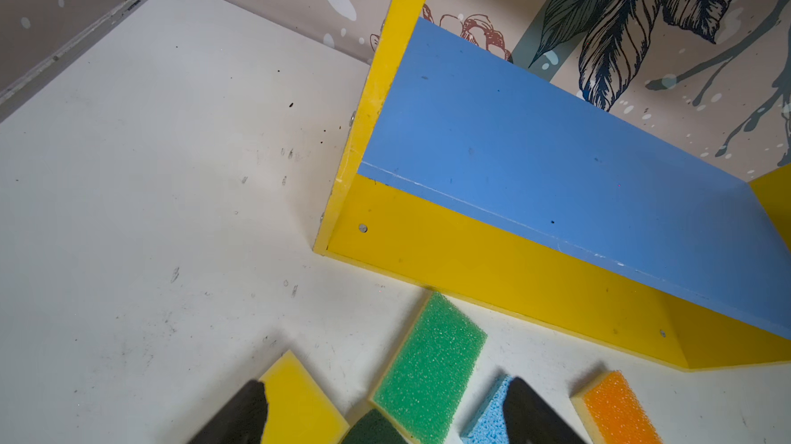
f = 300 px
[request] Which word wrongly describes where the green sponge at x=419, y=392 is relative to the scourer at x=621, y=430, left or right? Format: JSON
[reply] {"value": "right"}
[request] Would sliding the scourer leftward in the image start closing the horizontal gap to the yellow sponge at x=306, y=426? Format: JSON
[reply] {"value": "yes"}
